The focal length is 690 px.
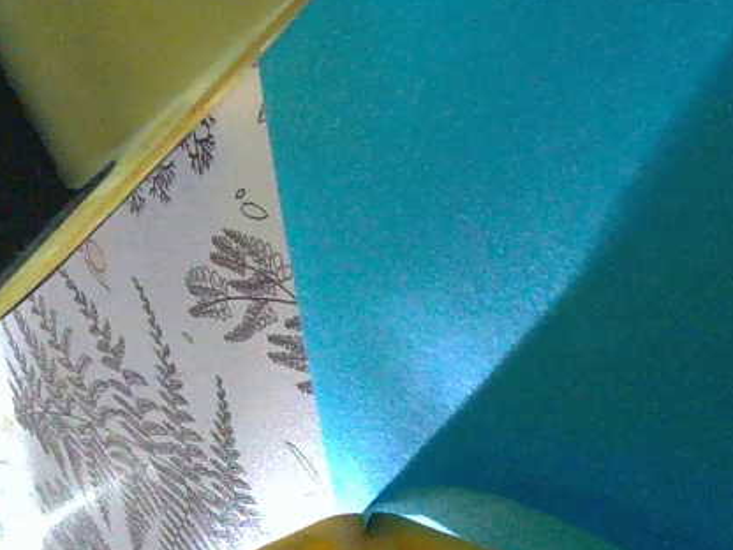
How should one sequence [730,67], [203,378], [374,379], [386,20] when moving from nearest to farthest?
[730,67]
[386,20]
[374,379]
[203,378]

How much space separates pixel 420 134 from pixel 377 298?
2.3cm

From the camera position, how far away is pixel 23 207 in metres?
0.053

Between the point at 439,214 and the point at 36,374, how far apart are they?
6.96 inches

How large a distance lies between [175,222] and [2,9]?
71 mm

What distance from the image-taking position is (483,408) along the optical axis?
0.083 m

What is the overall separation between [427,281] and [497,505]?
0.098 ft

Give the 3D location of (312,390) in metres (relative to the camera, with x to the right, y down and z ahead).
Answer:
(-0.008, 0.018, 0.107)

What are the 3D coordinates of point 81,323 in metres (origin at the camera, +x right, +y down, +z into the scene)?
(-0.070, 0.012, 0.167)

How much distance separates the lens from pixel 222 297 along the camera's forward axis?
11.6 centimetres

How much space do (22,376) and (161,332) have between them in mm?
113

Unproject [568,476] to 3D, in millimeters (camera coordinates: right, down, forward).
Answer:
(23, 23, 78)

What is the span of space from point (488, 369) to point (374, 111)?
0.033 metres

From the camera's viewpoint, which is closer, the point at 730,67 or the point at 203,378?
the point at 730,67

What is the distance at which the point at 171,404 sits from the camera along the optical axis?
0.147m

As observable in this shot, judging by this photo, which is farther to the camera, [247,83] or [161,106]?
[247,83]

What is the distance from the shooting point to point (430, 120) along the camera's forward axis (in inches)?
2.92

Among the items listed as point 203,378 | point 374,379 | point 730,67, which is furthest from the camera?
point 203,378

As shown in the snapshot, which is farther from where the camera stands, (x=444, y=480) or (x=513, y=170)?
(x=444, y=480)

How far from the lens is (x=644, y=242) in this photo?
0.205 ft

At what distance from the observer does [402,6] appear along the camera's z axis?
0.072 metres

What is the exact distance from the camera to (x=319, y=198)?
0.298ft

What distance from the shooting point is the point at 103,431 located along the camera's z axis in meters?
0.185
